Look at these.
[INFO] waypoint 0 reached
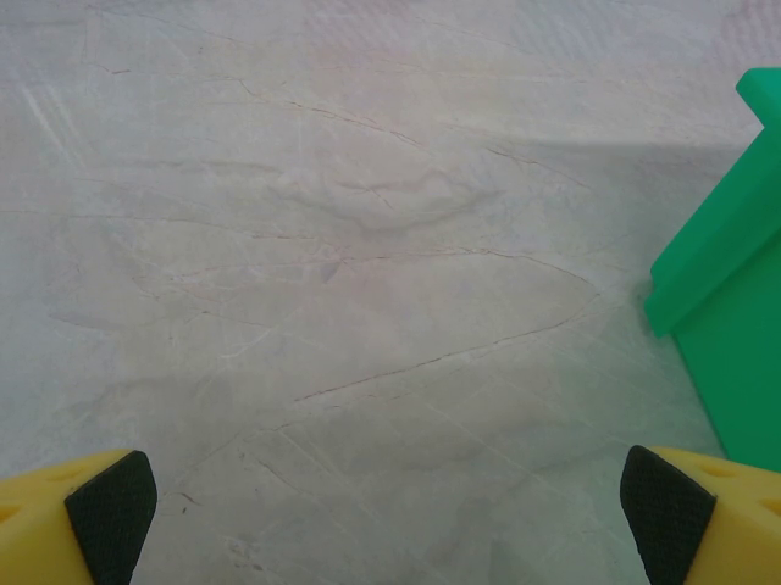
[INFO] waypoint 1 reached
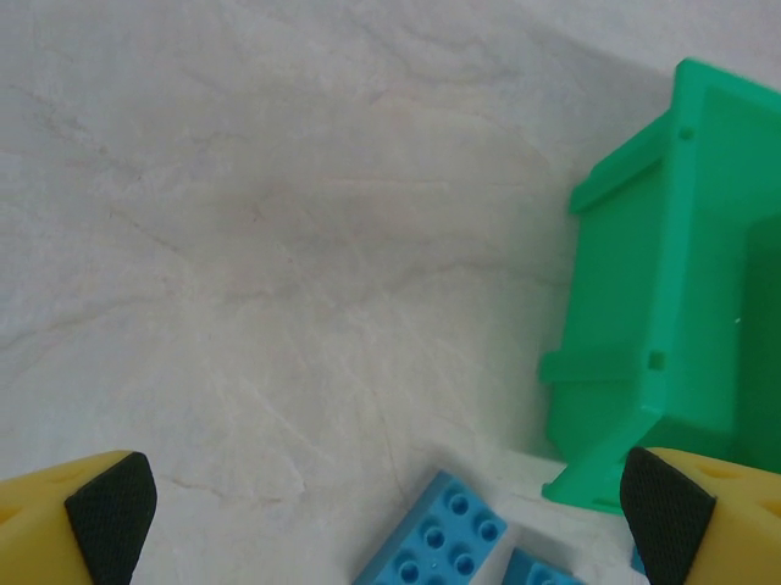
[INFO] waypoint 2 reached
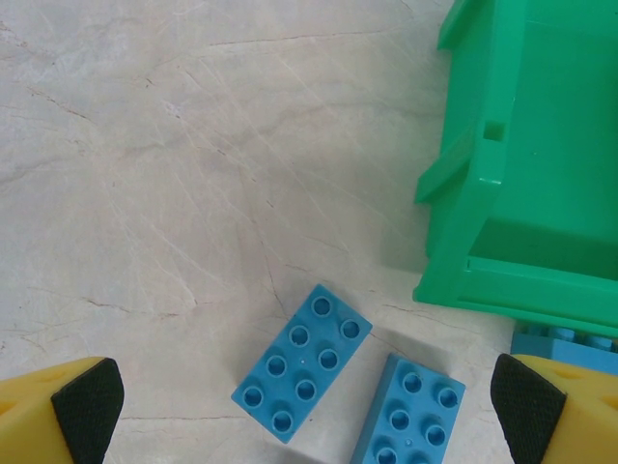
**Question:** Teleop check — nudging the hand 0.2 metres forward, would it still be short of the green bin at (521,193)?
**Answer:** no

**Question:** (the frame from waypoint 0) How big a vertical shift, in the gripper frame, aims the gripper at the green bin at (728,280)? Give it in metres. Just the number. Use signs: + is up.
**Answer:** 0.015

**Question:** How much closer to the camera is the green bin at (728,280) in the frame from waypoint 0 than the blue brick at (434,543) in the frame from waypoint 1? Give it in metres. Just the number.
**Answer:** 0.053

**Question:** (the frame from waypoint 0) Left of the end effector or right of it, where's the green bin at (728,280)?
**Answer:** right

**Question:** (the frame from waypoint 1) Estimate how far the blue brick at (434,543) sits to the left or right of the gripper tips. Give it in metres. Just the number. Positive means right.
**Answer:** 0.020

